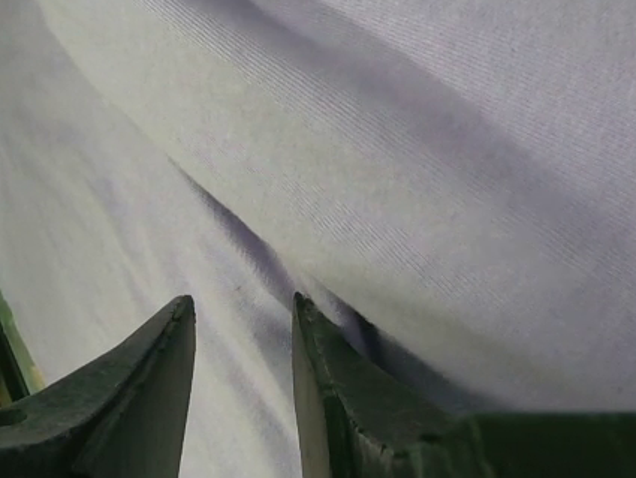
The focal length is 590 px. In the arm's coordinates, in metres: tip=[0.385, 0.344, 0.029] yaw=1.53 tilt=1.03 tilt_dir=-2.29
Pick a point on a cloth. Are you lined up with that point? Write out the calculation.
Cloth: pixel (425, 105)
Going straight down, the gripper lands at: (281, 297)
Offset right in the image ≈ 0.045 m
Offset up in the image ≈ 0.054 m
Image right, in the arm's axes = (cos(yaw), sin(yaw)) = (cos(1.53), sin(1.53)) = (0.041, 0.999)
Image up, in the arm's axes = (-sin(yaw), cos(yaw)) = (-0.999, 0.041)
Move = offset right * image right + offset up * image up = 0.045 * (0.041, 0.999) + 0.054 * (-0.999, 0.041) = (-0.052, 0.047) m
Goal = tip + move = (0.385, 0.344) + (-0.052, 0.047) = (0.333, 0.391) m
Length of the move = sqrt((-0.052)^2 + 0.047^2) = 0.070 m
Lined up (within 0.02 m)? 0.070 >= 0.02, so no
